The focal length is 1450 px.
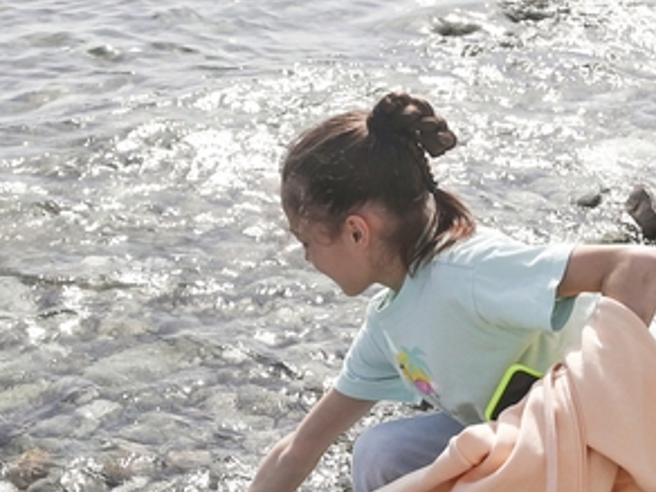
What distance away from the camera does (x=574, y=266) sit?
3.27 metres

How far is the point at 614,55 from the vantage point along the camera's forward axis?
9666 millimetres

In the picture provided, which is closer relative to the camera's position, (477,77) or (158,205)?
(158,205)

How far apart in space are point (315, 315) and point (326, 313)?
5cm

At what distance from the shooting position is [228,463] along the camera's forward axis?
5362 millimetres

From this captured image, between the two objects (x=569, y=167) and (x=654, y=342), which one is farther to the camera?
(x=569, y=167)

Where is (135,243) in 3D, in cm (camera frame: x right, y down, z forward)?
(-95, -1, 719)

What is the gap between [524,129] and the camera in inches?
334

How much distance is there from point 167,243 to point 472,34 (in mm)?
3732

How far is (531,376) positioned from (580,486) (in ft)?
1.67

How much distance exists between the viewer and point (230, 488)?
17.1ft

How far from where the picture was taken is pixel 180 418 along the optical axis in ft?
18.6

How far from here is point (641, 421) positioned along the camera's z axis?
9.97 feet

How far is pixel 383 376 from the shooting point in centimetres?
373

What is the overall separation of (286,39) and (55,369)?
4589 mm

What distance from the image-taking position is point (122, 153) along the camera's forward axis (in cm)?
830

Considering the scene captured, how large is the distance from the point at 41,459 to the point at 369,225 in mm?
2413

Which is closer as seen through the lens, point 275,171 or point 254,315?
point 254,315

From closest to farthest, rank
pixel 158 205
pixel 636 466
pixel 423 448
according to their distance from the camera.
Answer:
pixel 636 466
pixel 423 448
pixel 158 205

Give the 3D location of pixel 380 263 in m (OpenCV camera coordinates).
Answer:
(0.13, 0.04, 3.52)

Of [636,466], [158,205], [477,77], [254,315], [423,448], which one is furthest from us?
[477,77]

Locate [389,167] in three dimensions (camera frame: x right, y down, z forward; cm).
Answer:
(15, -18, 345)

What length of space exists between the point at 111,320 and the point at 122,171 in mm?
1801
